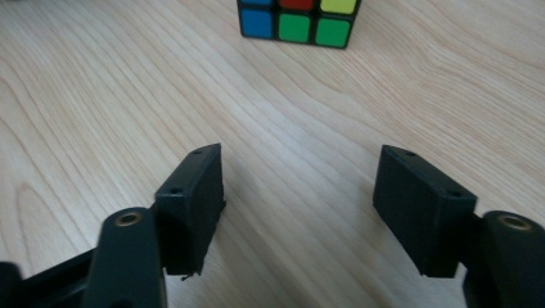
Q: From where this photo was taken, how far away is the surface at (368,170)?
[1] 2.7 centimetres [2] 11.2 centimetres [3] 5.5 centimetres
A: 2
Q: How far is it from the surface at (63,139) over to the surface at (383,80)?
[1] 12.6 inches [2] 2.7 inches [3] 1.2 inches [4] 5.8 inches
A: 4
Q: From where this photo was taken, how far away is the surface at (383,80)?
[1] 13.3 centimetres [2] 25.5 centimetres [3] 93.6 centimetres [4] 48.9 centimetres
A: 1
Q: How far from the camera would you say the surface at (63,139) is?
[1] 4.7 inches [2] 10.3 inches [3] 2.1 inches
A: 1
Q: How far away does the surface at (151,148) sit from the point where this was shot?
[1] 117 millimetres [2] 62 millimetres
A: 1
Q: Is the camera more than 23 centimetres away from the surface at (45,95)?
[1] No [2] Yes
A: 1
